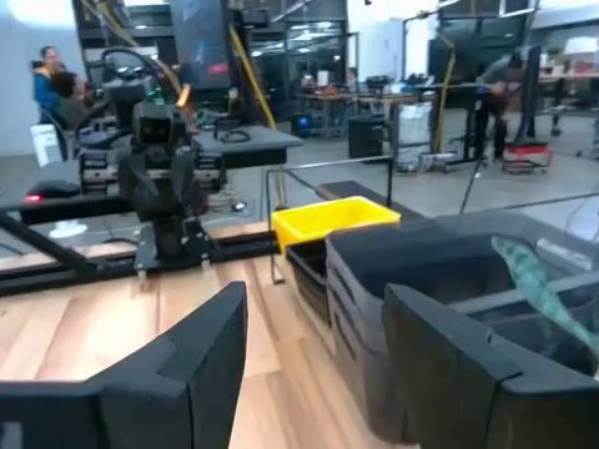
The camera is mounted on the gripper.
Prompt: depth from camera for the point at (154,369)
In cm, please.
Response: about 6.0 centimetres

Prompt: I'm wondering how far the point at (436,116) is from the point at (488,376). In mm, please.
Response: about 4761 millimetres

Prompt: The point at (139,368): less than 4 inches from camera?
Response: yep

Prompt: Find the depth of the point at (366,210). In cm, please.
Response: about 63.2 centimetres

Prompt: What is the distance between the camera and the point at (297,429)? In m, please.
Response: about 0.370 metres

